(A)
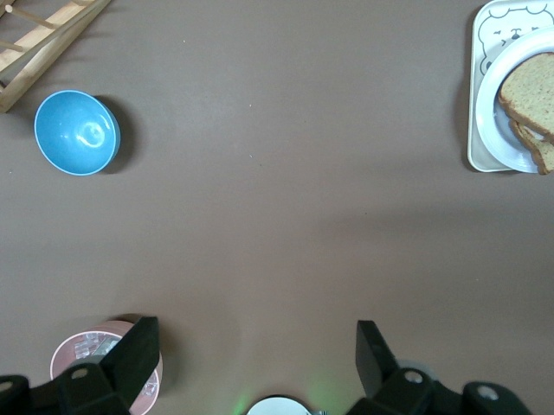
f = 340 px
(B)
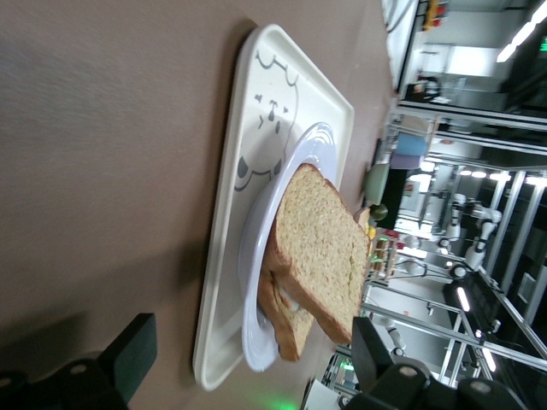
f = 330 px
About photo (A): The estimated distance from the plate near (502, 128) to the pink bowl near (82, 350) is 858mm.
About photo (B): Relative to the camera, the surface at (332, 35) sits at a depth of 374mm.
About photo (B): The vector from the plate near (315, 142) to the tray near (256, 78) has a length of 85mm.
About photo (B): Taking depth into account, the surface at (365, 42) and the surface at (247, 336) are 518mm apart.
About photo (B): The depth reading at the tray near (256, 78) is 228mm.
